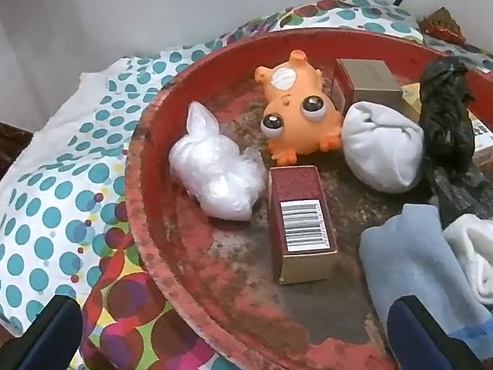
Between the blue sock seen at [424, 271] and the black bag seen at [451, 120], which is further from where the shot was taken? The black bag.
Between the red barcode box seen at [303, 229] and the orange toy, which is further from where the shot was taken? The orange toy.
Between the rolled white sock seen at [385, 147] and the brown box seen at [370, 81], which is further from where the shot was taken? The brown box.
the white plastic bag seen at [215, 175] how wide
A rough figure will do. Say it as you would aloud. Forty-one millimetres.
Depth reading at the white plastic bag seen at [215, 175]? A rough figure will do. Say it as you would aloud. Two hundred sixteen millimetres.
